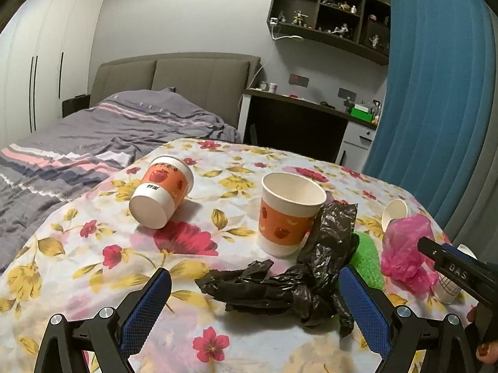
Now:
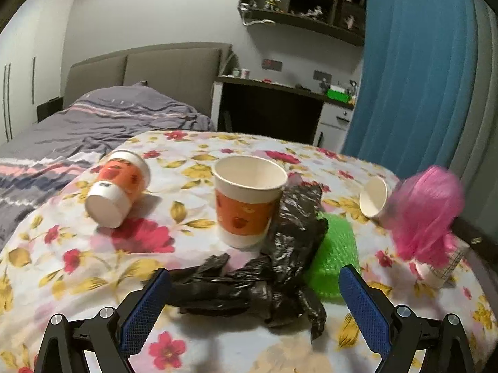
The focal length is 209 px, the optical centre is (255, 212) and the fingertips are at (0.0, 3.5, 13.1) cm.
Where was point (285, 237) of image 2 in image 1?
[324, 248]
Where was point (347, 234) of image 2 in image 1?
[372, 249]
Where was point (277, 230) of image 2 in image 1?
[317, 242]
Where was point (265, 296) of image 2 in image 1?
[306, 298]
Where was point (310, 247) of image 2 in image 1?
[345, 258]
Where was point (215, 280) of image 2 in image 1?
[263, 282]
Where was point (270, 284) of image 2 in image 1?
[309, 288]
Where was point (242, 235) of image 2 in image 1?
[282, 244]
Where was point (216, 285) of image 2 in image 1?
[264, 286]
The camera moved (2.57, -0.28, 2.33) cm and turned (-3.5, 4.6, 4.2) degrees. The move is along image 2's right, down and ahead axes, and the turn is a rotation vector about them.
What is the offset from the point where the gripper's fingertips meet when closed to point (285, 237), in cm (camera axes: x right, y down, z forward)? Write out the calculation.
Match in image 1: (324, 248)
Lens distortion: too large to triangulate
Estimated depth ≈ 16.2 cm
Right of the camera = (x - centre x) · depth / focal length = (285 - 255) · 16.2 / 209 = 2.3 cm
Down from the camera = (y - centre y) · depth / focal length = (237 - 212) · 16.2 / 209 = 1.9 cm
Offset = (right, down, depth) - fingertips = (2.3, 1.9, 16.2) - (0.0, 3.5, 13.1) = (2.3, -1.6, 3.1) cm
Between the fingers? no
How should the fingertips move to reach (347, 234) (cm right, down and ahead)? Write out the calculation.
Match in image 1: (372, 249)
Lens distortion: too large to triangulate
Estimated depth ≈ 21.7 cm
Right of the camera ≈ 10.3 cm
Down from the camera ≈ 2.4 cm
Offset = (right, down, depth) - fingertips = (10.3, 2.4, 21.7) - (0.0, 3.5, 13.1) = (10.3, -1.1, 8.6) cm
Between the fingers? no
